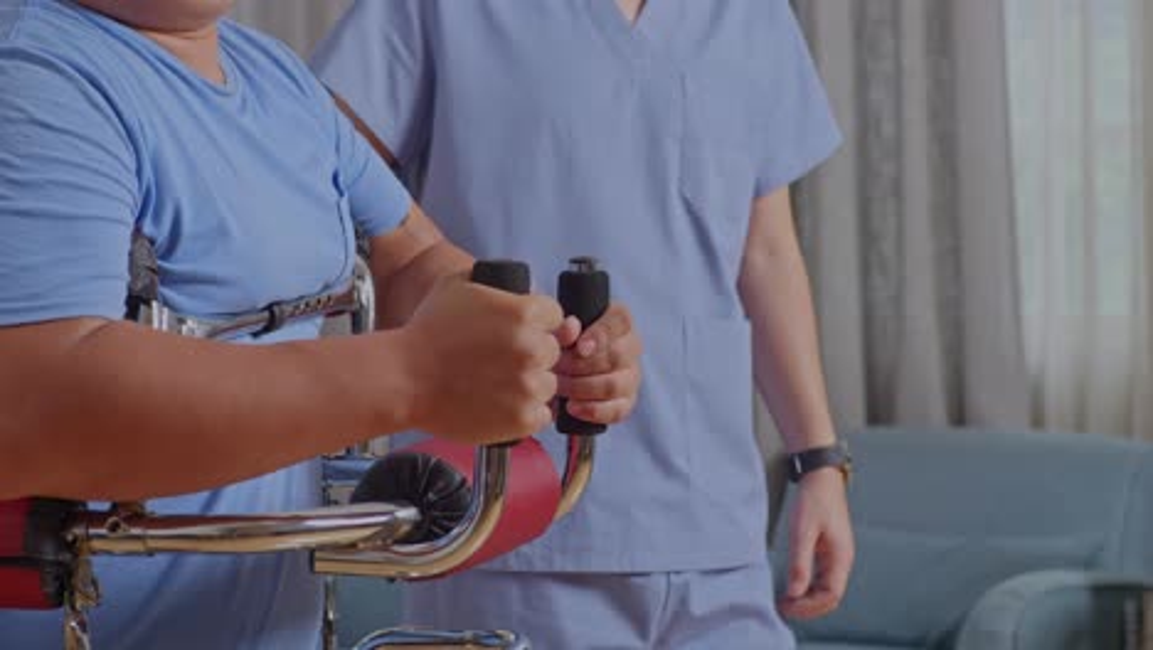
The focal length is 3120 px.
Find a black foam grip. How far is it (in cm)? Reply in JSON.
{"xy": [587, 308], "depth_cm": 213.5}
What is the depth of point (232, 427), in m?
1.93
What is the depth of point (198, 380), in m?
1.92
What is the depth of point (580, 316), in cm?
213.3
